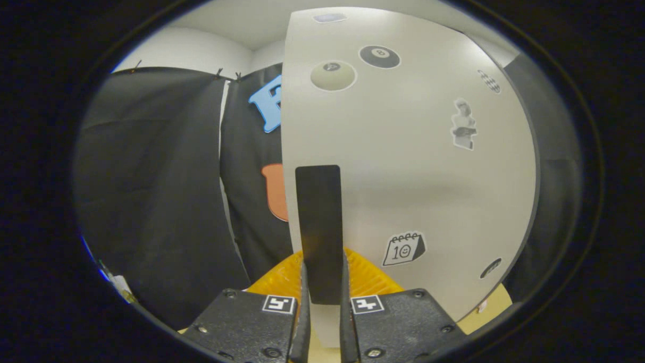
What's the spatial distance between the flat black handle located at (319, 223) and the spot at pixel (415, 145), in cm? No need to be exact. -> 13 centimeters
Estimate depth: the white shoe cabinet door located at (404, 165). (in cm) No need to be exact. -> 16 centimeters
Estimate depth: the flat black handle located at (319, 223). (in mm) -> 124 millimeters
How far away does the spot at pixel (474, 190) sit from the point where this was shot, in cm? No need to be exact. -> 14 centimeters
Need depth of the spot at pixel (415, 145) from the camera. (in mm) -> 154 millimeters
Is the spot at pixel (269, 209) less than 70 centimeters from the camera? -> nope
